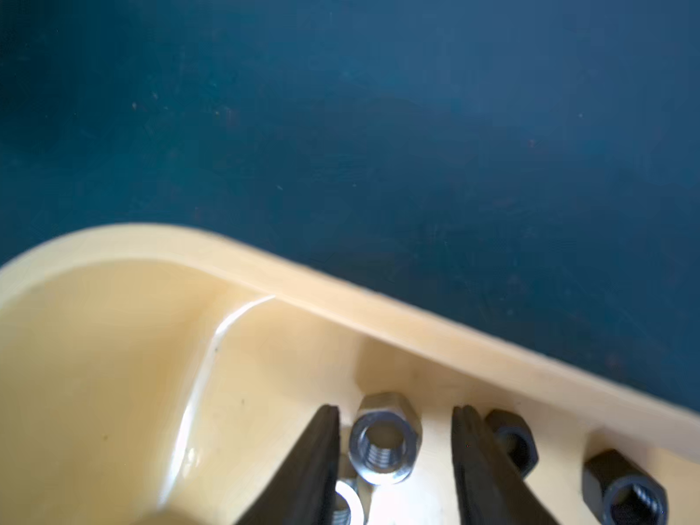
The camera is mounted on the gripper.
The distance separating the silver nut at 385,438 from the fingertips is 1.4 centimeters.
